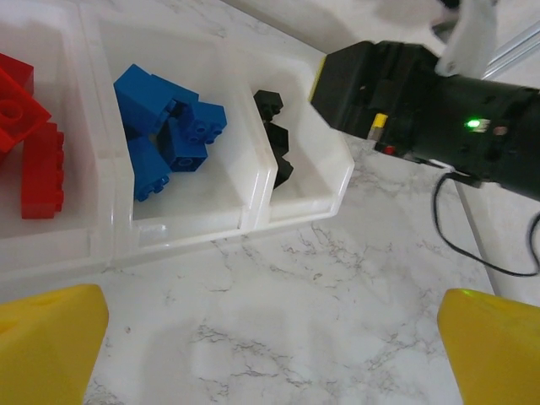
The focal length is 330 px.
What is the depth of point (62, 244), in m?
0.208
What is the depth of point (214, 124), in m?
0.285
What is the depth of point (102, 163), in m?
0.203
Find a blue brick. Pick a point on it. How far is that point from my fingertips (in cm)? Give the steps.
Where the fingertips would meet: pixel (272, 304), depth ≈ 9.5 cm
Blue brick: pixel (150, 170), depth ≈ 26.7 cm
Forward = object depth - fingertip depth = 26.7 - 9.5 = 17.2 cm
Right of the fingertips ≈ -9.7 cm
Down from the fingertips ≈ -5.4 cm
Total distance = √(forward² + right² + down²) = √(17.2² + (-9.7)² + (-5.4)²) = 20.5 cm
